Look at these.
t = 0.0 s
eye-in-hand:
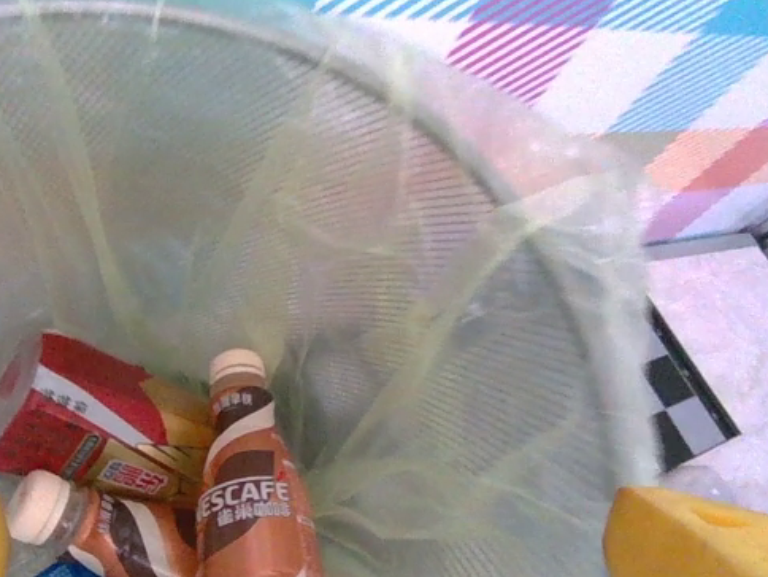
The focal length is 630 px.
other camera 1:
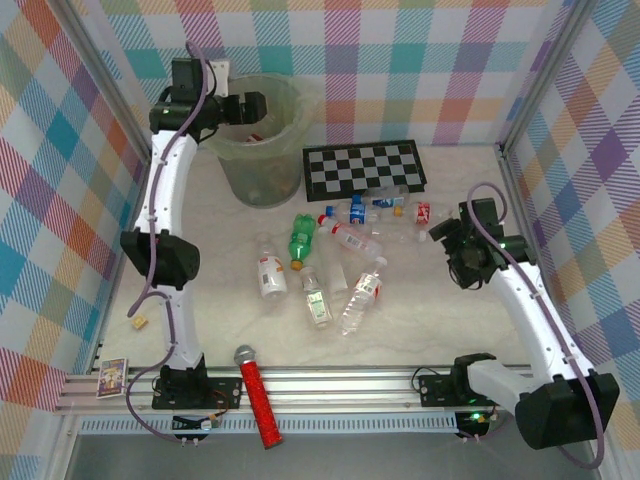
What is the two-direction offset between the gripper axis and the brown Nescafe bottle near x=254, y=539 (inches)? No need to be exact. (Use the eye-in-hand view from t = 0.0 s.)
Left: 1 inch; down: 6 inches
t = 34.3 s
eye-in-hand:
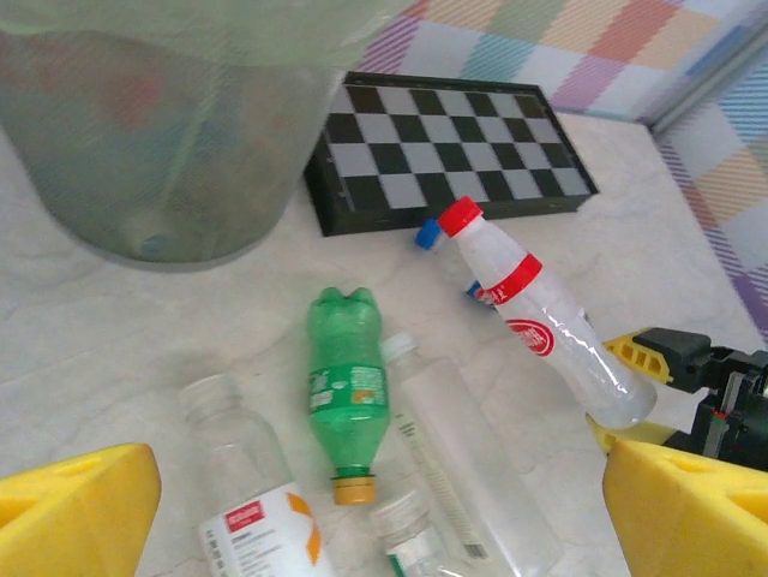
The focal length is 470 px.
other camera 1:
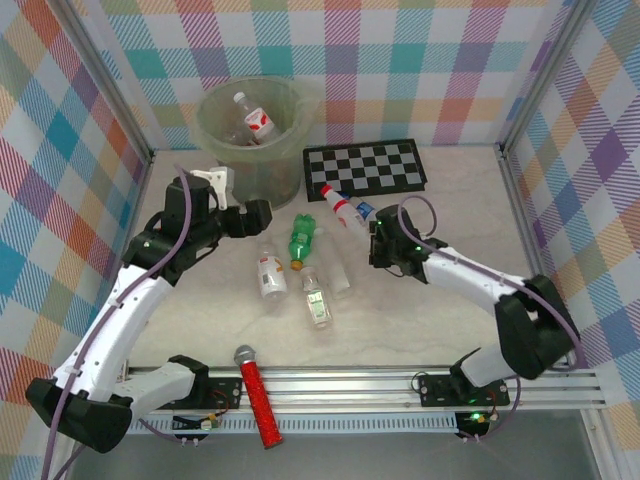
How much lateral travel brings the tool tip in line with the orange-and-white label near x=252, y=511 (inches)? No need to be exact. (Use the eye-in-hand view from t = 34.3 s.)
Left: 3 inches
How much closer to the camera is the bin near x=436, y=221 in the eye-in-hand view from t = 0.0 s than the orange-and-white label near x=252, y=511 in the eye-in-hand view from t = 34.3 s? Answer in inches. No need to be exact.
2 inches
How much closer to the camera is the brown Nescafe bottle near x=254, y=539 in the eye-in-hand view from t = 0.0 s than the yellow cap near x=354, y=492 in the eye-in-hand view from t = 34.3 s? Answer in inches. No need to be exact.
2 inches
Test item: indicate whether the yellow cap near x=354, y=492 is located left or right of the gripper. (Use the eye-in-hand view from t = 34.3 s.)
Left
